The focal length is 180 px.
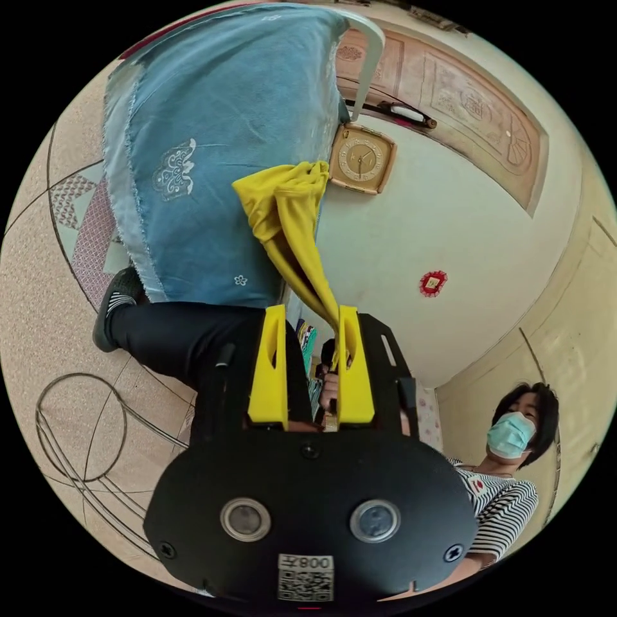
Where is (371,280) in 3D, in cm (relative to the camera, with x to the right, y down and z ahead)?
(60.3, -32.3, 170.2)

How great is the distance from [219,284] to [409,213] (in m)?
1.485

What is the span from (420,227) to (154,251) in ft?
5.553

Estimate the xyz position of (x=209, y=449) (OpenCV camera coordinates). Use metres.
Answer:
(-0.034, 0.046, 0.045)

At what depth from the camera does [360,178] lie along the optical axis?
3.404 ft

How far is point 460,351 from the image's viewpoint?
7.349 feet

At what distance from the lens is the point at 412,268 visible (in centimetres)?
152.6

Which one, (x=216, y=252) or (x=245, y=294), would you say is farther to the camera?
(x=245, y=294)

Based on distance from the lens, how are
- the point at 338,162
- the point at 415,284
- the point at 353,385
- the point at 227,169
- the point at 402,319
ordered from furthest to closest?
1. the point at 402,319
2. the point at 415,284
3. the point at 338,162
4. the point at 227,169
5. the point at 353,385

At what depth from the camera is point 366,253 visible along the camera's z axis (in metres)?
1.514

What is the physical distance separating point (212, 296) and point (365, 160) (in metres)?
1.293

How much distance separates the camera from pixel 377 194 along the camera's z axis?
1.141m

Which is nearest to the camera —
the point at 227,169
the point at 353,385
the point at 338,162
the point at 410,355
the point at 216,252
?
the point at 353,385

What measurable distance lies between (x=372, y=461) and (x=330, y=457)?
1.3cm

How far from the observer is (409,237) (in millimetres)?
1330

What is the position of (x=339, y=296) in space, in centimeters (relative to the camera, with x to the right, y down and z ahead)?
(30.9, -17.8, 189.4)

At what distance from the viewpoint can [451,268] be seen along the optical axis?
1428 mm

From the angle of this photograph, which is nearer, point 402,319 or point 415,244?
point 415,244

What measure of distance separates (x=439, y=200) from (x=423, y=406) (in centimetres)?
275.2

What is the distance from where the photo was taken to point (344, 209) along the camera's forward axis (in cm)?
127.5

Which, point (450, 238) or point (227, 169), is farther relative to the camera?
point (450, 238)

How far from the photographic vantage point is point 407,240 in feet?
4.431

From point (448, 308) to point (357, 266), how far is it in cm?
125.4
